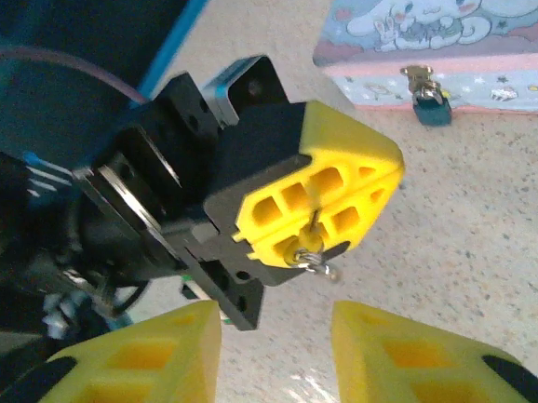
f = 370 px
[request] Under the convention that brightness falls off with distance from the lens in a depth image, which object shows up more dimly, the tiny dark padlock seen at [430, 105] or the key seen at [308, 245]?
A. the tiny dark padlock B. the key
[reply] A.
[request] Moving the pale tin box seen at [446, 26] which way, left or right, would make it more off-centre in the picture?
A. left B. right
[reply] B.
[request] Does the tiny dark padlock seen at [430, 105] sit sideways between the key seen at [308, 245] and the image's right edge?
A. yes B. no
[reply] A.
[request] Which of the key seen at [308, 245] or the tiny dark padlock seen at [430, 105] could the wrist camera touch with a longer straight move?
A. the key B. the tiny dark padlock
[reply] B.
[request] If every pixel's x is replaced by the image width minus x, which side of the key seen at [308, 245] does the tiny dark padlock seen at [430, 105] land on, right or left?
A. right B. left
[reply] B.
